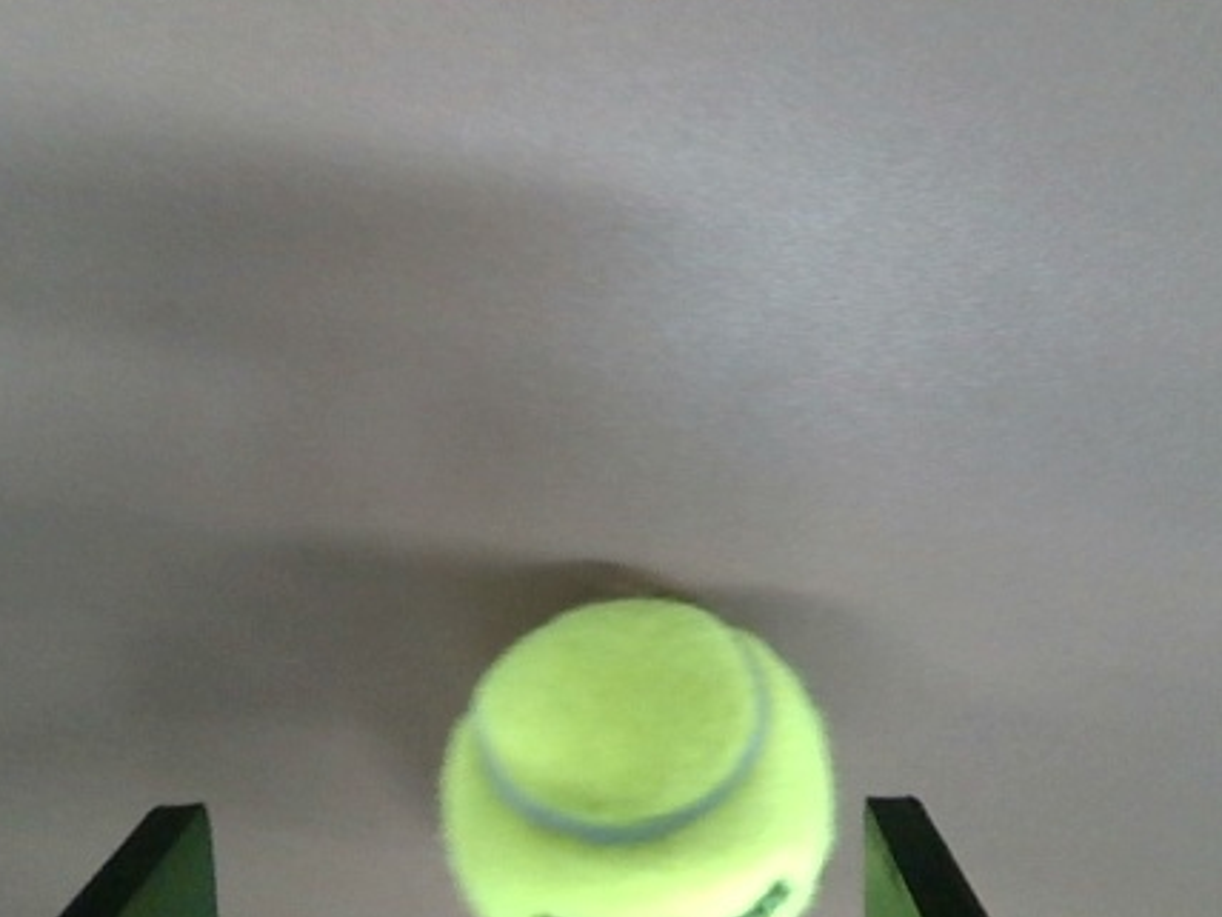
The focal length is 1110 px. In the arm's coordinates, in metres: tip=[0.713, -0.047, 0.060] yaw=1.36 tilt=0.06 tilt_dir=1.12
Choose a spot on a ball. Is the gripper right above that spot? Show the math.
Ball: at (640, 769)
Spot straight below the gripper: (539, 800)
Error right in the image ≈ 0.015 m
Error up in the image ≈ 0.004 m
Image right, in the arm's axes = (cos(yaw), sin(yaw)) = (cos(1.36), sin(1.36)) = (0.209, 0.978)
Image up, in the arm's axes = (-sin(yaw), cos(yaw)) = (-0.978, 0.209)
Move = error right × image right + error up × image up = 0.015 × (0.209, 0.978) + 0.004 × (-0.978, 0.209) = (-0.001, 0.016) m
Goal = tip + move = (0.713, -0.047) + (-0.001, 0.016) = (0.712, -0.031) m
Length of the move = √((-0.001)² + 0.016²) = 0.016 m
Lined up (within 0.02 m)? 0.016 < 0.02, so yes
